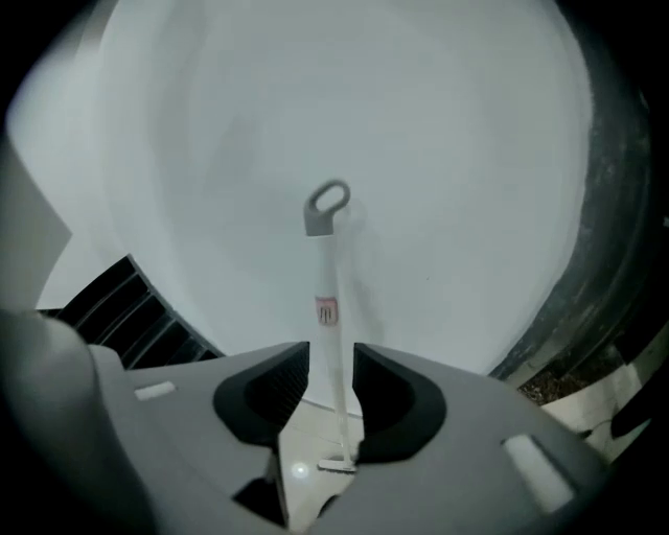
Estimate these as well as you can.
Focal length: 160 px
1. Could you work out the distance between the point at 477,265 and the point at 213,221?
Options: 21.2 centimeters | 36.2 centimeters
36.2 centimeters
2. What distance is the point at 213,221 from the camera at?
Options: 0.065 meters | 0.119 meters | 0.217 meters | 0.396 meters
0.217 meters
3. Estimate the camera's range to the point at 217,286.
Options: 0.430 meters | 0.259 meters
0.259 meters
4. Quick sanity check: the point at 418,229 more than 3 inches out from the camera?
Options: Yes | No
Yes
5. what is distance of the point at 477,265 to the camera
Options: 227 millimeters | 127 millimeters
127 millimeters
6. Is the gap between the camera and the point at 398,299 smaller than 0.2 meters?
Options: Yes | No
Yes
